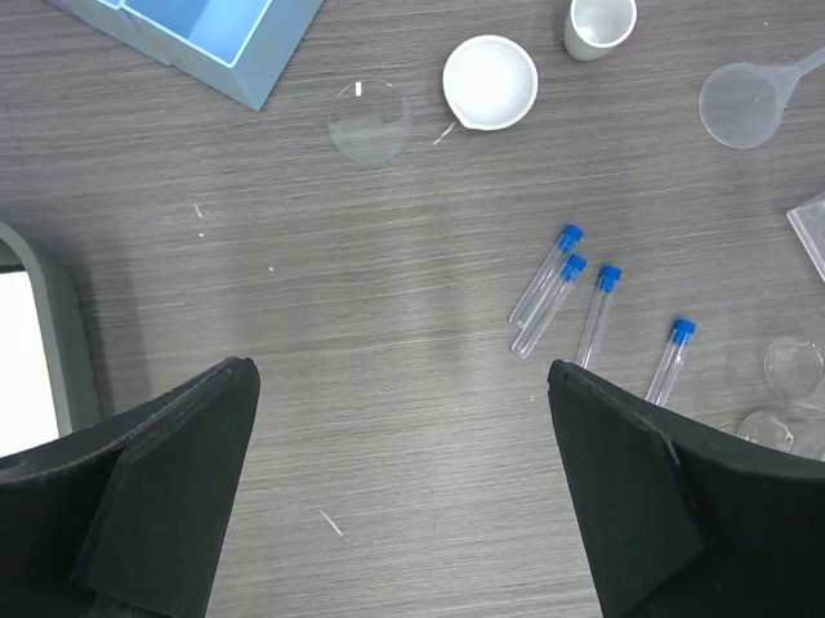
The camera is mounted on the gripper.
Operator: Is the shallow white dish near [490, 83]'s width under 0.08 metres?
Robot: Yes
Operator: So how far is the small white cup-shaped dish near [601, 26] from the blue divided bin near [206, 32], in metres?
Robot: Somewhere around 0.281 metres.
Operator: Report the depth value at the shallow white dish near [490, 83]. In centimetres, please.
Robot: The shallow white dish near [490, 83] sits about 35.5 centimetres away.
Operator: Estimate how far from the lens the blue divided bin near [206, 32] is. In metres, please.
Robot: 0.364 metres.
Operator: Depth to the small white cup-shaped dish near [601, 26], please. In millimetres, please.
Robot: 348 millimetres.
